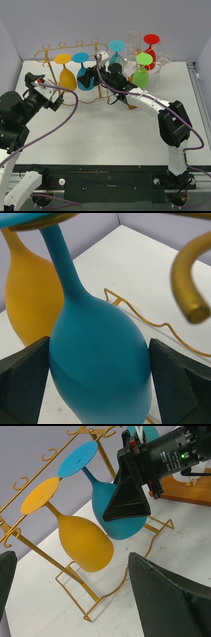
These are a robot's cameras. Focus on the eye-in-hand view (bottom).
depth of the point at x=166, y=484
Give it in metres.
0.628 m
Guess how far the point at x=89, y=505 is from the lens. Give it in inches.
29.0 in
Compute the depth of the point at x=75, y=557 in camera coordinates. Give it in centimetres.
33.2 cm
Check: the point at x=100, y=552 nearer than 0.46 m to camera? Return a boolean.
True
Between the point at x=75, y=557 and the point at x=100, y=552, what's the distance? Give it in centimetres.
4.5 cm
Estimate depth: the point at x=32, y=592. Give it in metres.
0.610 m
